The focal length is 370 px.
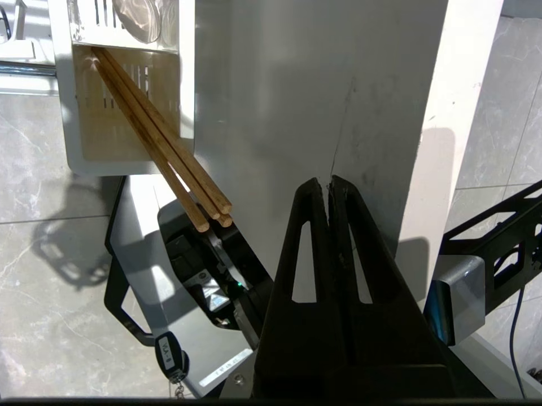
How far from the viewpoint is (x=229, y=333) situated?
0.770 meters

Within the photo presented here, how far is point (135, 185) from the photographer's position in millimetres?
631

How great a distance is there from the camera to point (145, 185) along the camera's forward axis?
25.01 inches

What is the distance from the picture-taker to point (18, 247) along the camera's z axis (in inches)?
32.95

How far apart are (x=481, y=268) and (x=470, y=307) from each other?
4.9 centimetres

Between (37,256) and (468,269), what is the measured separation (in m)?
0.886

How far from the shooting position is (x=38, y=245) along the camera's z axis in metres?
0.852

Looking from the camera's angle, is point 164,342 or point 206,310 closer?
point 164,342

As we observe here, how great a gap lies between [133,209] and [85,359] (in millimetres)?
628

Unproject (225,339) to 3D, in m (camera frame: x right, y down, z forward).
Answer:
(-0.096, 0.285, 0.768)

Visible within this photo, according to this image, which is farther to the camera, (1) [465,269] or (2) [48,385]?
(2) [48,385]

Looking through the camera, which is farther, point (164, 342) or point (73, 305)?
point (73, 305)

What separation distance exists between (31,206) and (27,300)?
24.6 centimetres

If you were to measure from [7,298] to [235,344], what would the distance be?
1.787 ft

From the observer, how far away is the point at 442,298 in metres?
0.379

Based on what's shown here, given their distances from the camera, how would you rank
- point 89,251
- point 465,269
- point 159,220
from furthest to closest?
point 89,251, point 159,220, point 465,269

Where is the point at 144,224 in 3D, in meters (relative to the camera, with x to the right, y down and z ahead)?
(-0.217, 0.038, 0.643)

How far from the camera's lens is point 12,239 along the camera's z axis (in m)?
0.825

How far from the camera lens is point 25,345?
938mm

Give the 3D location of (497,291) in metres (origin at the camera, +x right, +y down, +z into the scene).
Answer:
(0.263, 0.104, 0.411)

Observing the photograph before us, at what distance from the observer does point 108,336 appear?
3.339 feet

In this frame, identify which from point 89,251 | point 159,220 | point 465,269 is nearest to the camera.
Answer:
point 465,269

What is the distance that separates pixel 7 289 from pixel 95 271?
0.180m
